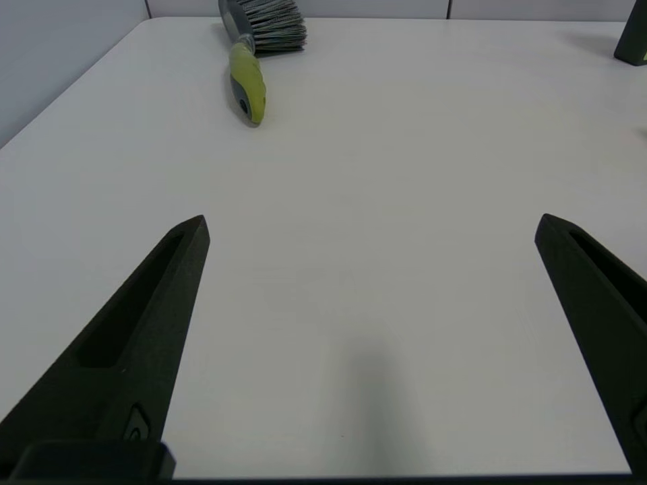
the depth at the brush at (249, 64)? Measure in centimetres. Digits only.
38.3
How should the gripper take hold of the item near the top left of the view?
Grasp it gently by its handle.
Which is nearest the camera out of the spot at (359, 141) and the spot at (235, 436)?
spot at (235, 436)
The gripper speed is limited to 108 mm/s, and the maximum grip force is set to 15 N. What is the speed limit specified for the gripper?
The gripper speed is limited to 108 mm/s.
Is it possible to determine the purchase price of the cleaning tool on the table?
No, the photo does not reveal what the tool cost.
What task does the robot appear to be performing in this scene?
The gripper appears to be open above a white surface, possibly in preparation for picking up an item.
